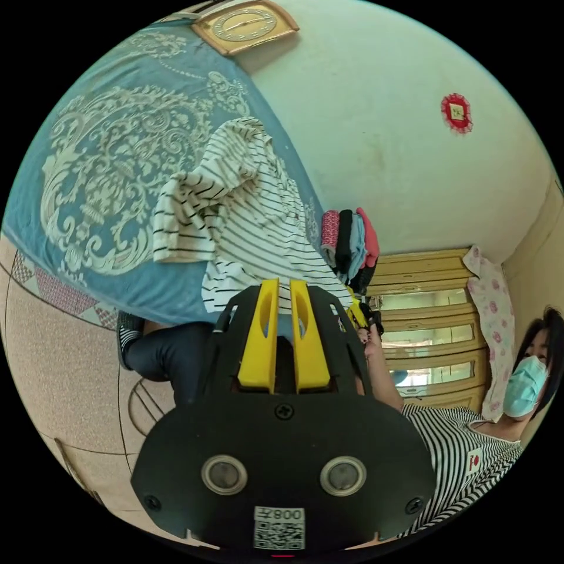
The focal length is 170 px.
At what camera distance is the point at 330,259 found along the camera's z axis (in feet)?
3.84

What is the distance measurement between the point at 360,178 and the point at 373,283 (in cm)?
119.4

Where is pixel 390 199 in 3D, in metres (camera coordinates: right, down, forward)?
(0.879, -0.732, 1.098)

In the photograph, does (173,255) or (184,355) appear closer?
(173,255)

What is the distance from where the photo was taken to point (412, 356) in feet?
4.46

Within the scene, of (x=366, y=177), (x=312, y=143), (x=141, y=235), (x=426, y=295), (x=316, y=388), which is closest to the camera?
(x=316, y=388)

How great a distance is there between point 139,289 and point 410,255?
231.9 centimetres

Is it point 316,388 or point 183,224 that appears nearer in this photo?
point 316,388

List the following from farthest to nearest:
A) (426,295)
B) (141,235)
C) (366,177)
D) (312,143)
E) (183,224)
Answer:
(426,295) → (366,177) → (312,143) → (183,224) → (141,235)

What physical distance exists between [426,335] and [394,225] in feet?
4.04

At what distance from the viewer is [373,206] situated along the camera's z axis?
121.4 centimetres

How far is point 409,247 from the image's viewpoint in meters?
1.61

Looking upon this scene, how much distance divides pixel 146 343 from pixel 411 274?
222.1 centimetres

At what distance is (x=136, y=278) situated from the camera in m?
0.18

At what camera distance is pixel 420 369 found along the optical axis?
1.28 metres

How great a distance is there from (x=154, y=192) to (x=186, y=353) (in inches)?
11.93

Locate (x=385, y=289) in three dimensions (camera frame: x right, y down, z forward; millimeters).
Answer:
(1137, 20, 1678)

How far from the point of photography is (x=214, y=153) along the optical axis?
28.8cm

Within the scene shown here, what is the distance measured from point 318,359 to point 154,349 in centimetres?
39.5

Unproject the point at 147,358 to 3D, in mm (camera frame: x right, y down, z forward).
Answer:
(-326, 169, 291)

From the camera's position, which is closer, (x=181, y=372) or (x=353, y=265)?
(x=181, y=372)

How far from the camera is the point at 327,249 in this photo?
42.96 inches

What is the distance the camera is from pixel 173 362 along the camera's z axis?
0.899 ft
